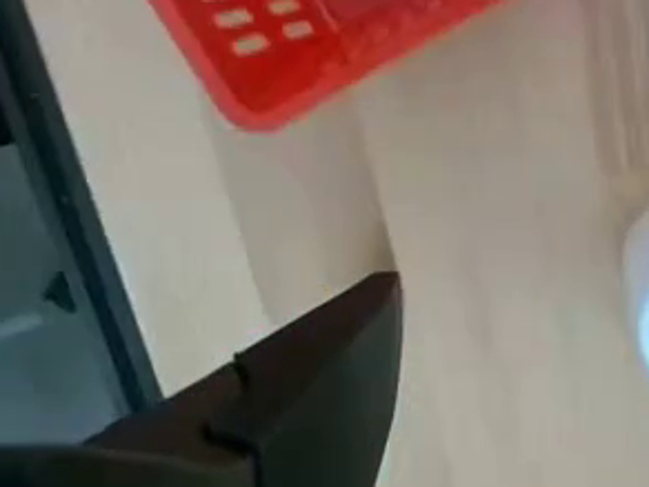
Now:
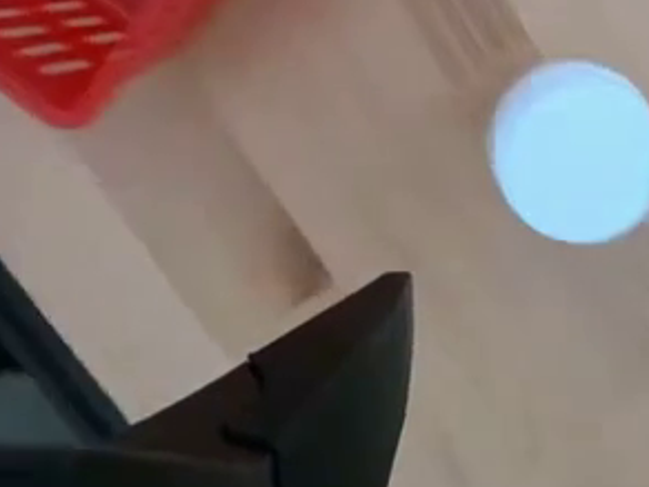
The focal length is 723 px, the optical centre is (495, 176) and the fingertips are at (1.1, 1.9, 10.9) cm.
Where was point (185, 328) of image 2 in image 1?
[250, 316]
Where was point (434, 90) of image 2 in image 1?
[585, 178]
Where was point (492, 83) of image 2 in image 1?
[642, 194]
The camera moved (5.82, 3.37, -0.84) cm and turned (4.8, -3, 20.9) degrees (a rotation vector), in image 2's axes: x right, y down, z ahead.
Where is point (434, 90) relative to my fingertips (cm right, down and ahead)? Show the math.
Same point in image 1: (585, 178)
Lens distortion: small
Without the rotation = (585, 178) rotated by (-4.8, 3, -20.9) degrees = (629, 198)
Disparity in x = 629 - 434 = 195 px
Pixels from centre = 629 - 495 = 134 px
Depth = (focal length × move right - pixels from centre × move ahead) / disparity = (723 × 5.82 - 134 × (-0.84)) / 195 = (4207.86 - (-112.56)) / 195 = 4320.42 / 195 = 22.2 cm
Right of the camera = (x - centre x) × depth / focal length = (434 - 495) × 22.2 / 723 = -1.9 cm
Down from the camera = (y - centre y) × depth / focal length = (90 - 176) × 22.2 / 723 = -2.6 cm
Offset = (right, down, depth) - fingertips = (-1.9, -2.6, 22.2) - (1.1, 1.9, 10.9) = (-3.0, -4.5, 11.3) cm
Would the fingertips close on that exact spot? no
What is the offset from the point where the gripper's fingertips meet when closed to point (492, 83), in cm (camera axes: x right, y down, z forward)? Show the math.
Same point in image 1: (642, 194)
Lens distortion: small
Without the rotation = (642, 194) rotated by (-4.8, 3, -20.9) degrees = (689, 193)
Disparity in x = 689 - 492 = 197 px
Pixels from centre = 689 - 495 = 194 px
Depth = (focal length × move right - pixels from centre × move ahead) / disparity = (723 × 5.82 - 194 × (-0.84)) / 197 = (4207.86 - (-162.96)) / 197 = 4370.82 / 197 = 22.2 cm
Right of the camera = (x - centre x) × depth / focal length = (492 - 495) × 22.2 / 723 = -0.1 cm
Down from the camera = (y - centre y) × depth / focal length = (83 - 176) × 22.2 / 723 = -2.9 cm
Offset = (right, down, depth) - fingertips = (-0.1, -2.9, 22.2) - (1.1, 1.9, 10.9) = (-1.2, -4.8, 11.3) cm
Would the fingertips close on that exact spot? no
